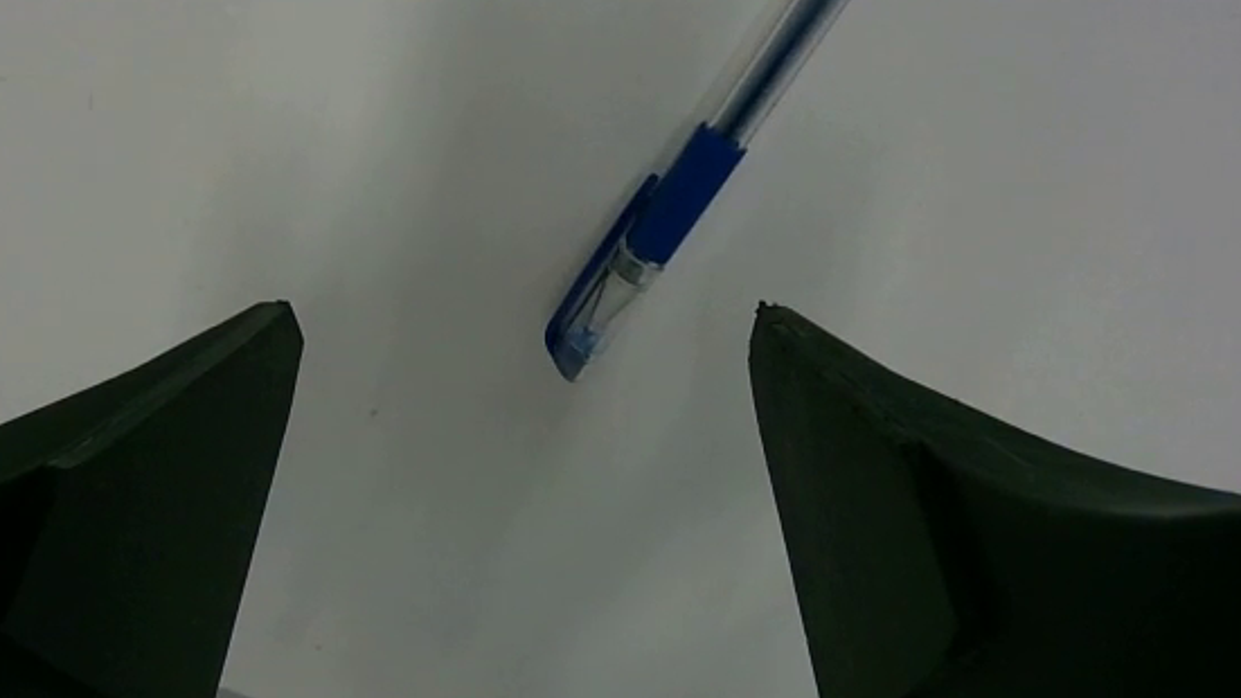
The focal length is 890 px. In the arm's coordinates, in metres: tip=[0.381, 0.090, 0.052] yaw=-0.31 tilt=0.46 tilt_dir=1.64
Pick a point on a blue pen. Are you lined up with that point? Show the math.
Blue pen: at (665, 208)
Spot straight below the gripper: (559, 223)
Gap right in the picture ≈ 0.023 m
Gap up in the picture ≈ 0.007 m
Picture right, in the arm's axes = (cos(yaw), sin(yaw)) = (cos(-0.31), sin(-0.31)) = (0.952, -0.305)
Picture up, in the arm's axes = (-sin(yaw), cos(yaw)) = (0.305, 0.952)
Move = gap right × picture right + gap up × picture up = 0.023 × (0.952, -0.305) + 0.007 × (0.305, 0.952) = (0.024, 0.000) m
New position = tip + move = (0.381, 0.090) + (0.024, 0.000) = (0.405, 0.090) m
Length of the move = √(0.024² + 0.000²) = 0.024 m
Lined up (within 0.02 m)? 0.024 ≥ 0.02, so no
